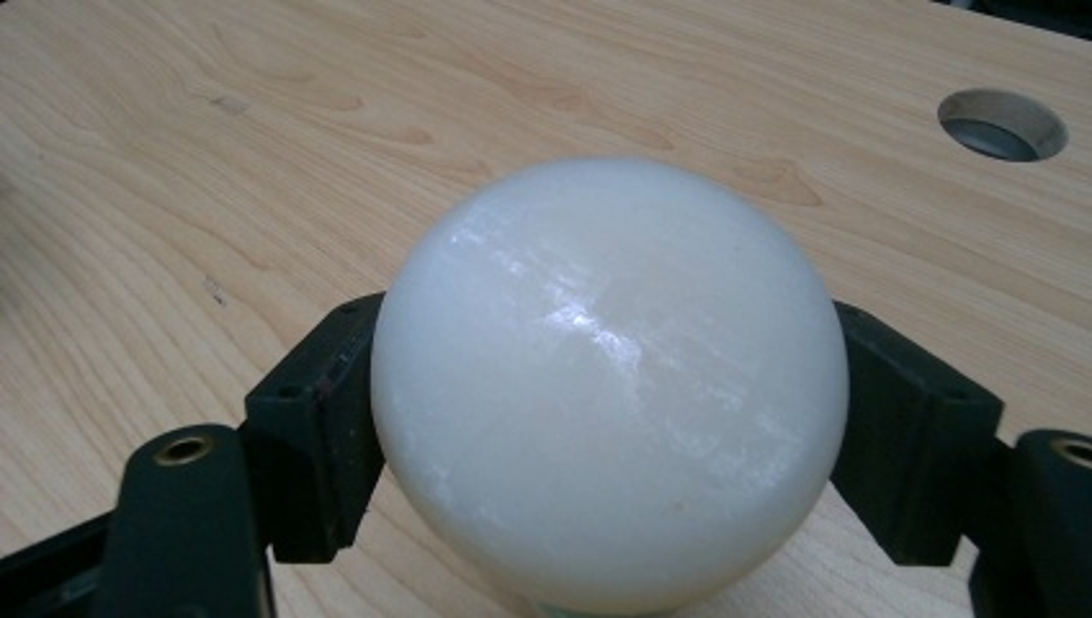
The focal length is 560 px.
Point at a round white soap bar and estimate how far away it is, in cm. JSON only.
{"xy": [609, 359], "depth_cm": 6.8}
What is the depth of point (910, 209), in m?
0.22
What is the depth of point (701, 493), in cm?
6.4
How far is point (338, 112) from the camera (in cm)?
28.3
